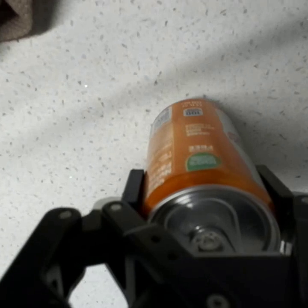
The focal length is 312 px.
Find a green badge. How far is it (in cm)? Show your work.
Location: (202, 162)
Edges: (186, 163), (219, 159)
Span in the image = sqrt((219 - 186)^2 + (163 - 159)^2) = 33 px
Physical span ≈ 1.4 cm
Depth = focal length * physical span / span in the image = 312 * 1.4 / 33 = 13.2 cm
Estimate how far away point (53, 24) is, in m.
0.197
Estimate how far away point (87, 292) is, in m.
0.304
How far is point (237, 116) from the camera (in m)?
0.210
